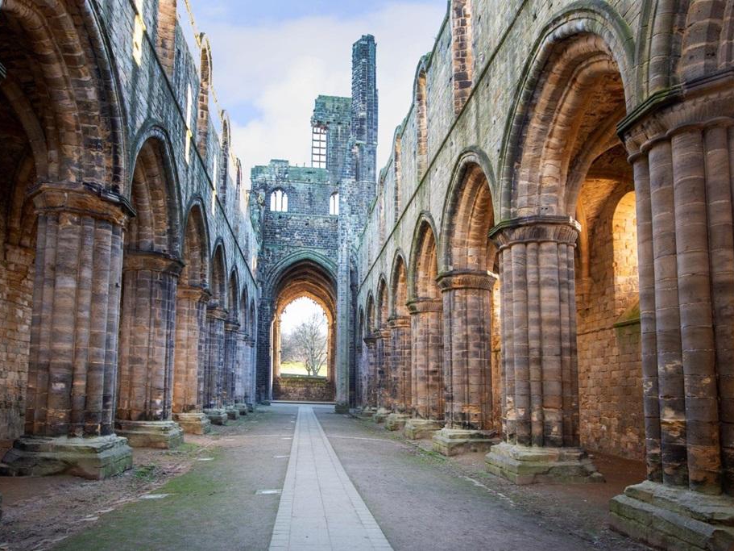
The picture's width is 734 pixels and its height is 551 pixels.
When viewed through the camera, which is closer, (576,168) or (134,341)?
(576,168)

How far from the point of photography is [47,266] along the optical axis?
31.7 feet

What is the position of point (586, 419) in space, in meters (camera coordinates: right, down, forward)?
(5.01, 3.28, 16.09)

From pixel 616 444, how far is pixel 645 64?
32.1 feet

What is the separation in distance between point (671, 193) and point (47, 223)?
26.2 feet

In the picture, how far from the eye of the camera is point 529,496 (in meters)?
8.78

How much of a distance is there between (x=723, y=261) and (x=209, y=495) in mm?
6373

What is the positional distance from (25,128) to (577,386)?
8.70 meters

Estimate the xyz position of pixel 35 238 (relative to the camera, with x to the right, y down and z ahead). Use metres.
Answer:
(-7.48, -0.84, 15.64)

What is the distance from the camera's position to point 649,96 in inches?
252

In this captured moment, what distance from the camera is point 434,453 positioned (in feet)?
45.8

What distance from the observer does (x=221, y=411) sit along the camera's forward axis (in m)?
23.1

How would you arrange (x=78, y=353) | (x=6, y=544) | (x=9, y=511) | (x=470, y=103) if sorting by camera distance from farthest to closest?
(x=470, y=103)
(x=78, y=353)
(x=9, y=511)
(x=6, y=544)

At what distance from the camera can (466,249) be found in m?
14.6

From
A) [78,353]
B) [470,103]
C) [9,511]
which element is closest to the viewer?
[9,511]

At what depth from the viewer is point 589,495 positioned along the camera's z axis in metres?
8.82

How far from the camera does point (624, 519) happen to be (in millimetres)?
6502

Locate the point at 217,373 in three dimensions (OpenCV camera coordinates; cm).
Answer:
(-502, 331, 2347)

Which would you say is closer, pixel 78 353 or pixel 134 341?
pixel 78 353

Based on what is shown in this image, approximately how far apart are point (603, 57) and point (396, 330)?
15.2 m

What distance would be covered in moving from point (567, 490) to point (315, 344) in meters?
65.9

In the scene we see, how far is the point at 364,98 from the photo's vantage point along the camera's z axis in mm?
40660

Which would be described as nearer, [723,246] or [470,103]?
[723,246]
